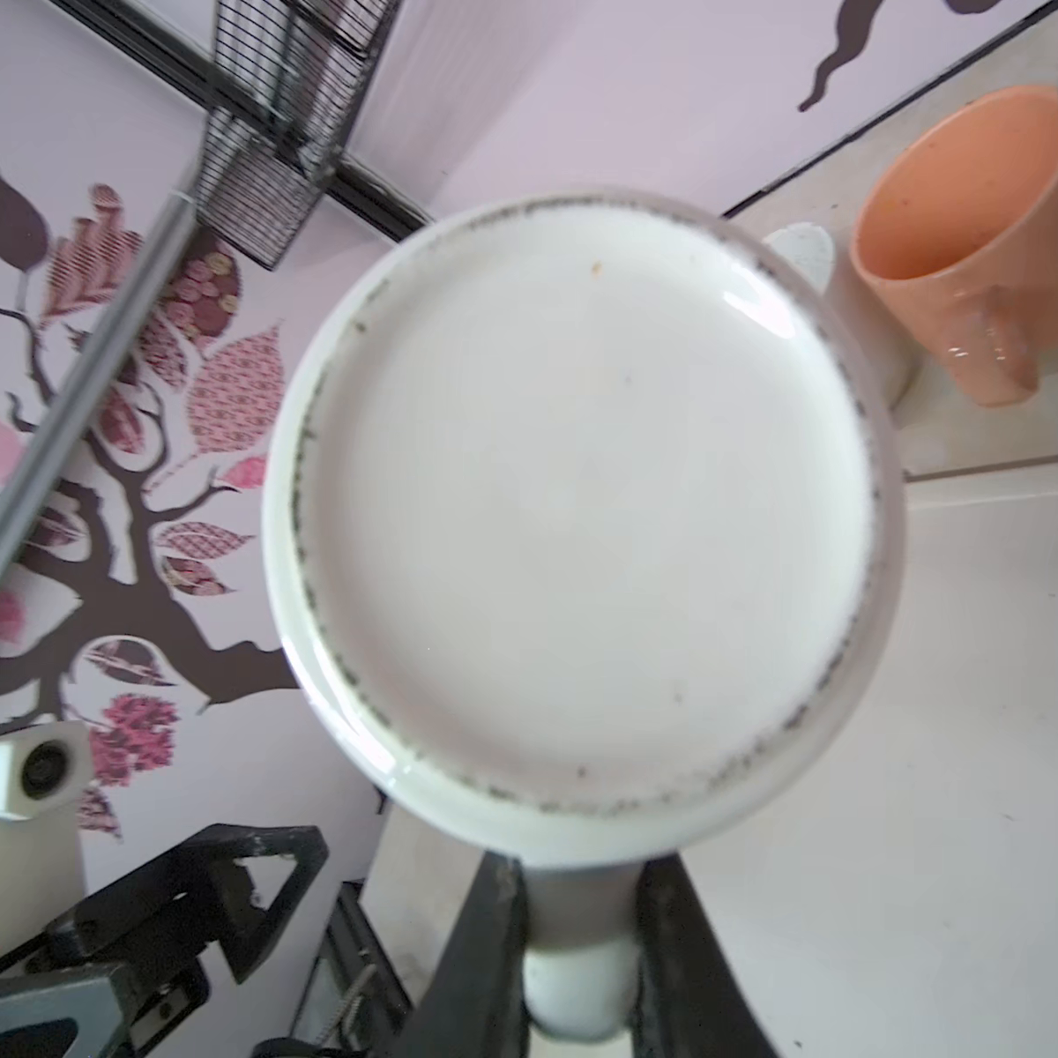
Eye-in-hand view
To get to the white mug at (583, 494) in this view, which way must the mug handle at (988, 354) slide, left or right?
left
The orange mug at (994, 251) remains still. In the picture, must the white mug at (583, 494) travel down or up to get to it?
up
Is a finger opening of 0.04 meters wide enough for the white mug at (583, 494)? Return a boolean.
false
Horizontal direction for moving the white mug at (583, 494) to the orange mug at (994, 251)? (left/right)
right
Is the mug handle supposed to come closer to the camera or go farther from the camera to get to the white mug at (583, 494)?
closer
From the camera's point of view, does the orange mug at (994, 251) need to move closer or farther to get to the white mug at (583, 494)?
closer
